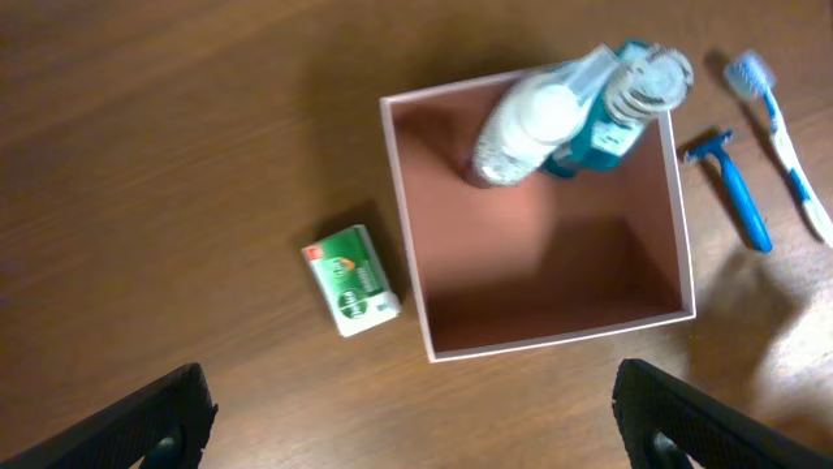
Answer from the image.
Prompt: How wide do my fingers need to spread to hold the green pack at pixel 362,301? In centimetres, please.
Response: Probably around 5.5 cm.

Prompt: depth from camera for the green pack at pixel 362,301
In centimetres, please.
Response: Looks like 37.1 cm.

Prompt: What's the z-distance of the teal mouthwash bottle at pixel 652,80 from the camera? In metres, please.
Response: Looks like 0.204 m.

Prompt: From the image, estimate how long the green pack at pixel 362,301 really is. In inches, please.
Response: 3.5 in or so.

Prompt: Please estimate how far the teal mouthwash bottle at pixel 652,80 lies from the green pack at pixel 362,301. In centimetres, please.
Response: They're about 26.9 cm apart.

